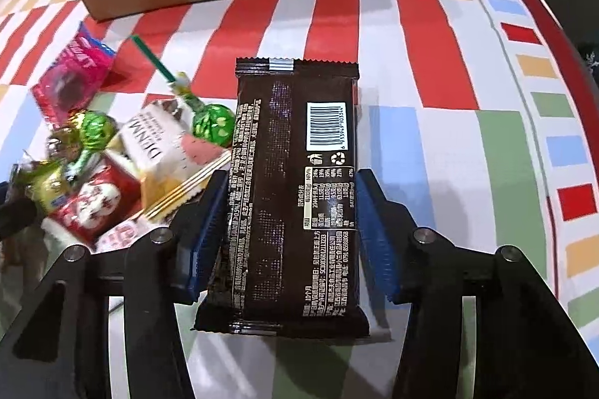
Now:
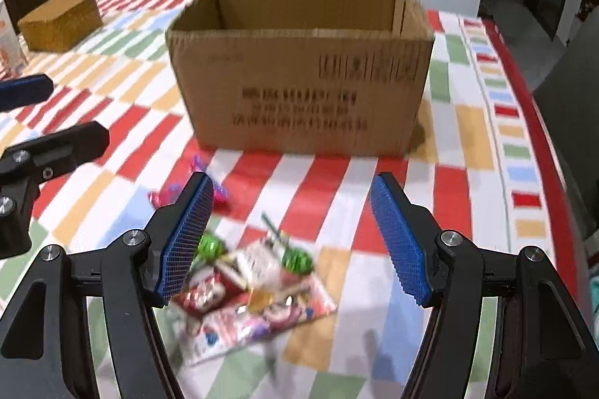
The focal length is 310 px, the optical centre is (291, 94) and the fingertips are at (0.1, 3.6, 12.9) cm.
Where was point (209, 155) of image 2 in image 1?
[104, 28]
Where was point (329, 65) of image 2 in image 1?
out of view
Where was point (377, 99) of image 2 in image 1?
out of view
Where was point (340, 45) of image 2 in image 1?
out of view
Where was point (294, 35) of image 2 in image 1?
out of view
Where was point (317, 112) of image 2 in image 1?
out of view
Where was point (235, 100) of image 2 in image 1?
out of view
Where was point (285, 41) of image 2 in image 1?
out of view
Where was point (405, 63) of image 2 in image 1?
out of view
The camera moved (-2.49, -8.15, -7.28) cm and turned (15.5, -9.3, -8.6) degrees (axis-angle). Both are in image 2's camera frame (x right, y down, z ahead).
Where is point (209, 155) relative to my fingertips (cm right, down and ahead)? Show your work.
In image 1: (104, 28)
Lens distortion: too large to triangulate
Depth by eye ≈ 33.8 cm
Right of the camera ≈ -9.3 cm
Down from the camera ≈ 7.0 cm
Offset = (right, down, depth) − fingertips = (-9.3, 7.0, 33.8) − (0.1, 3.6, 12.9) = (-9.4, 3.4, 20.9) cm
Between the fingers? no
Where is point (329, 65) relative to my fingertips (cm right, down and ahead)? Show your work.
In image 1: out of view, so can't triangulate
Depth by eye ≈ 24.8 cm
Right of the camera = (x − centre x) × depth ÷ focal length = (329 − 291) × 24.8 ÷ 310 = 3.0 cm
Down from the camera = (y − centre y) × depth ÷ focal length = (65 − 94) × 24.8 ÷ 310 = -2.3 cm
Offset = (right, down, depth) − fingertips = (3.0, -2.3, 24.8) − (0.1, 3.6, 12.9) = (2.9, -5.9, 11.9) cm
Between the fingers? no
